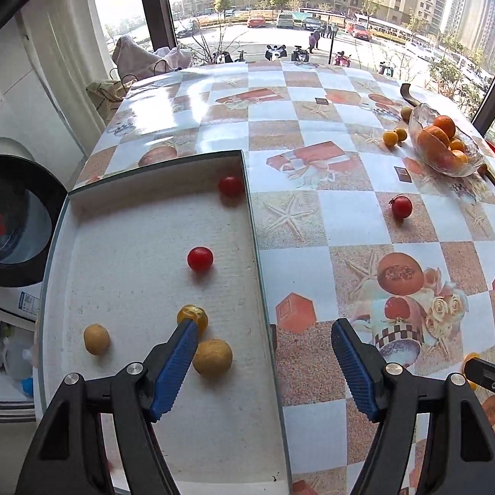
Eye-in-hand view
The shallow white tray at column 128, row 231 is the target; the vertical direction the yellow fruit at column 189, row 312 needs to travel in the image is up.
Relative to the small red tomato at column 200, row 258, the shallow white tray at column 128, row 231 is, in the camera's directions, 87 mm left, 28 mm up and 30 mm forward.
